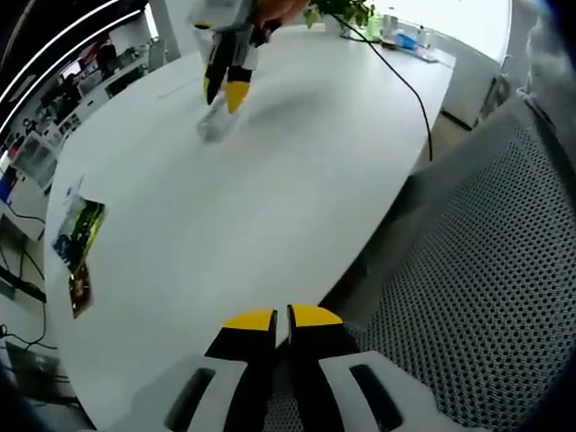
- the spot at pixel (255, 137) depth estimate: 0.257 meters.
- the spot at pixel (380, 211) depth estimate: 0.186 meters.
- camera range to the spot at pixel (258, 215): 0.193 meters.
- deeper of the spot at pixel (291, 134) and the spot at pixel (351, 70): The spot at pixel (351, 70).
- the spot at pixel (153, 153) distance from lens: 0.267 meters.
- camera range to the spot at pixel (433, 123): 0.267 meters.
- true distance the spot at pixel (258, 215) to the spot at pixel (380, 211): 0.117 meters.
